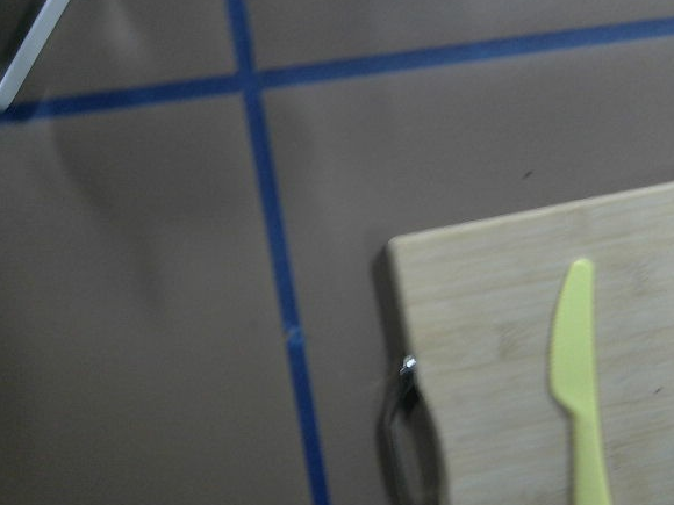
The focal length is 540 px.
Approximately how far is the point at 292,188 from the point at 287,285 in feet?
0.161

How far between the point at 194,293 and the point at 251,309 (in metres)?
0.030

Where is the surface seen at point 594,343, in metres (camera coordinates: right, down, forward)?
(0.131, 0.046, 0.274)

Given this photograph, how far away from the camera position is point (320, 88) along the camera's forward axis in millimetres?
272

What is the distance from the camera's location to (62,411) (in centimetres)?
27.2

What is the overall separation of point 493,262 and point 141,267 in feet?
0.577

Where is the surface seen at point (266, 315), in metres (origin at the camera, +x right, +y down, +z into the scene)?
(-0.036, 0.032, 0.277)

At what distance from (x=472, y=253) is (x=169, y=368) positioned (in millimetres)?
164

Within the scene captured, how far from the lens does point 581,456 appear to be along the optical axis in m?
0.277

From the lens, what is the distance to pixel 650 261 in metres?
0.275

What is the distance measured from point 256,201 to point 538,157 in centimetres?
14.7

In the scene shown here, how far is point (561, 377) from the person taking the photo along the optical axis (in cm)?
27.3

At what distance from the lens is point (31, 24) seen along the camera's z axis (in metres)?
0.257

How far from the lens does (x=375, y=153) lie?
0.276 metres

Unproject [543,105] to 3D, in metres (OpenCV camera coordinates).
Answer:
(0.106, -0.076, 0.281)

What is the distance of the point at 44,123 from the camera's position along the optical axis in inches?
10.40

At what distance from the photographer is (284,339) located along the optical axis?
0.279 metres

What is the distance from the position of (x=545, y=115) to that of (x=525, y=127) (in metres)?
0.012
